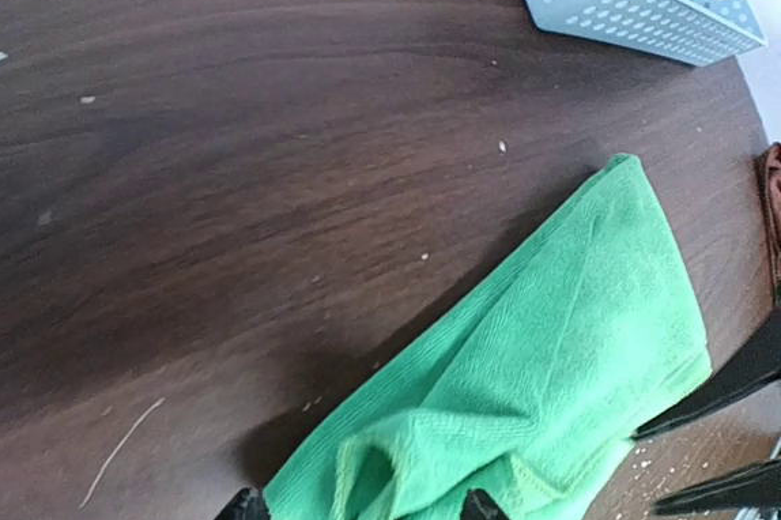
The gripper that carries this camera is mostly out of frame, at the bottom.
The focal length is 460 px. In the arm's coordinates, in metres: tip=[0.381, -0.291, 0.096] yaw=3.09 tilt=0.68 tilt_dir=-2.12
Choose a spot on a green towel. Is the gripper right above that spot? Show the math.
Green towel: pixel (519, 398)
Going straight down, the gripper lands at: (283, 440)
Error right in the picture ~ 0.092 m
Error up in the picture ~ 0.016 m
Picture right, in the arm's axes = (cos(yaw), sin(yaw)) = (cos(3.09), sin(3.09)) = (-0.999, 0.052)
Picture up, in the arm's axes = (-sin(yaw), cos(yaw)) = (-0.052, -0.999)
Move = error right * picture right + error up * picture up = 0.092 * (-0.999, 0.052) + 0.016 * (-0.052, -0.999) = (-0.093, -0.011) m
Target = tip + move = (0.381, -0.291) + (-0.093, -0.011) = (0.288, -0.302) m
Distance to move = sqrt((-0.093)**2 + (-0.011)**2) = 0.094 m
Lined up (within 0.02 m)? 0.094 >= 0.02, so no
